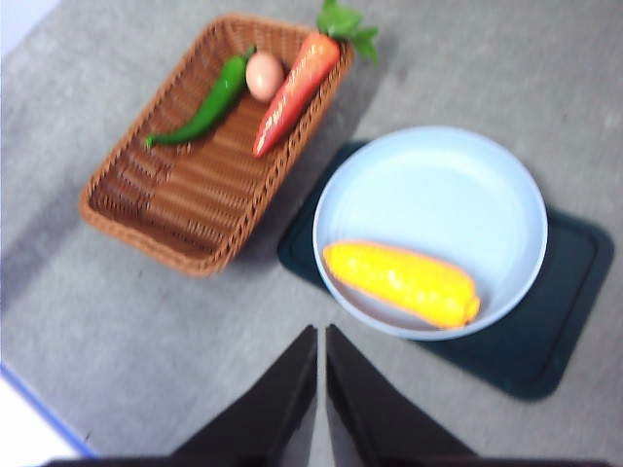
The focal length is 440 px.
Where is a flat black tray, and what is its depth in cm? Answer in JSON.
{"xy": [546, 341], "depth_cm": 35.0}
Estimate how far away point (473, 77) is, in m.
0.486
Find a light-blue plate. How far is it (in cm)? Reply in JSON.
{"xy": [458, 185], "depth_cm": 42.2}
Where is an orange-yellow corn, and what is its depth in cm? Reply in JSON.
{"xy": [402, 281], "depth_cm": 35.3}
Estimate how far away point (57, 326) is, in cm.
46.6
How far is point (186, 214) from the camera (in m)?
0.479
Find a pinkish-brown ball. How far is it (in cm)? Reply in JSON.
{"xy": [263, 76], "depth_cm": 49.7}
